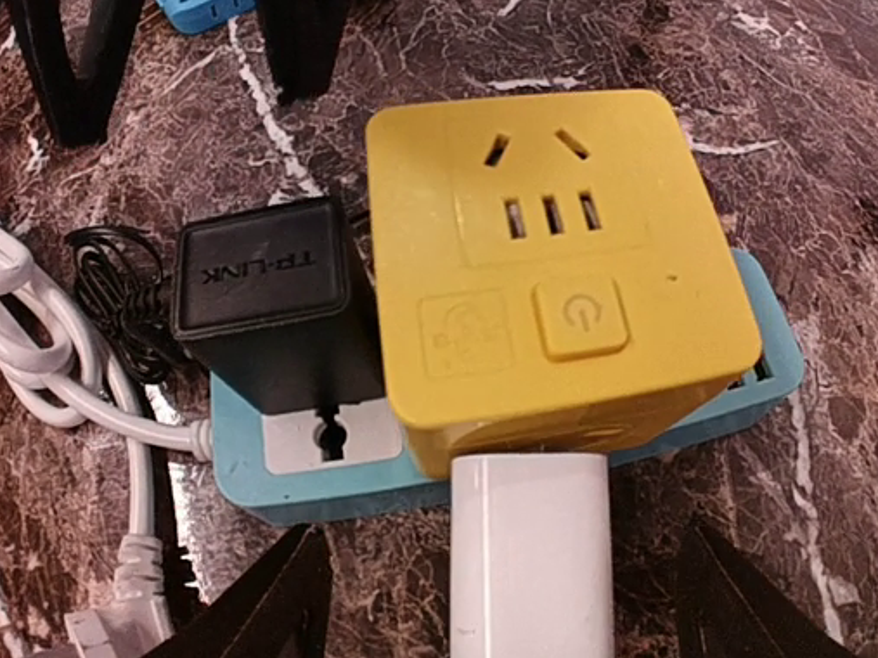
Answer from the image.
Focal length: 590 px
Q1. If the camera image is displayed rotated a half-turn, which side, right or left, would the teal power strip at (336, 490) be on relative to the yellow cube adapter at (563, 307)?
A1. Right.

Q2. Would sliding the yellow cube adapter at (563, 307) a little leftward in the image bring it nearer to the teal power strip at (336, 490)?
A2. Yes.

